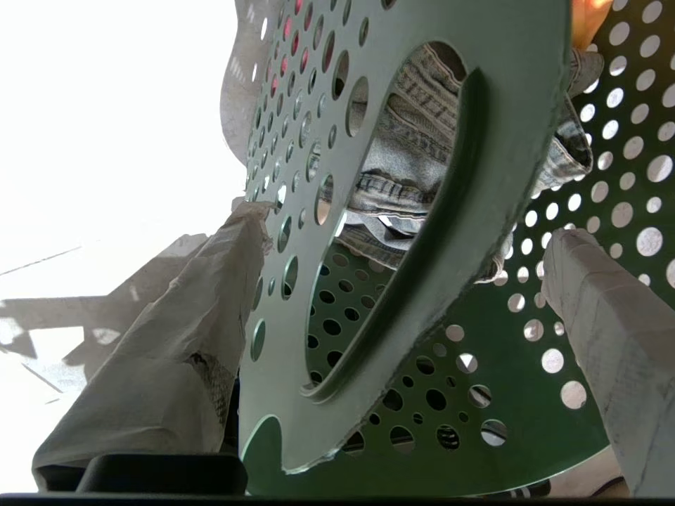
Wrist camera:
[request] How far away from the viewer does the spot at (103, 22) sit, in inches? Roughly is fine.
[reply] Around 16 in.
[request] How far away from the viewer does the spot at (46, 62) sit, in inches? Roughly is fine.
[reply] Around 16 in.
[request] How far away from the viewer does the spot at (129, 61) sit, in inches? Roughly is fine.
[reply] Around 17 in.
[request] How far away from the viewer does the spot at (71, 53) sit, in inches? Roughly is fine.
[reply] Around 16 in.
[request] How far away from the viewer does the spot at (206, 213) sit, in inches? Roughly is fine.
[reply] Around 21 in.
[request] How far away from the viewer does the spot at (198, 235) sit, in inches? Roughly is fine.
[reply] Around 22 in.
